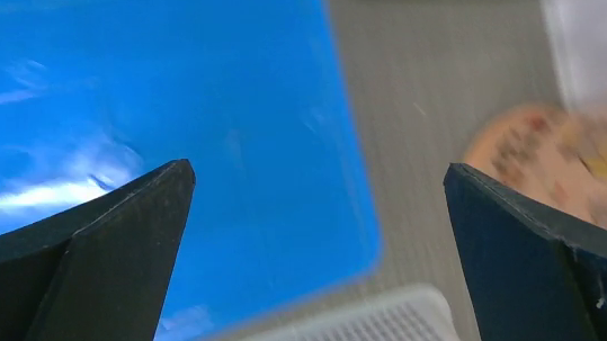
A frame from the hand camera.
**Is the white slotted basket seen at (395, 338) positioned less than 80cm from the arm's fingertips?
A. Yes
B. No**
A. Yes

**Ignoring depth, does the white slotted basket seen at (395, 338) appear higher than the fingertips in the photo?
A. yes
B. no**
B. no

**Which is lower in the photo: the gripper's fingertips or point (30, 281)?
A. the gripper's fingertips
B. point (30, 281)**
B. point (30, 281)

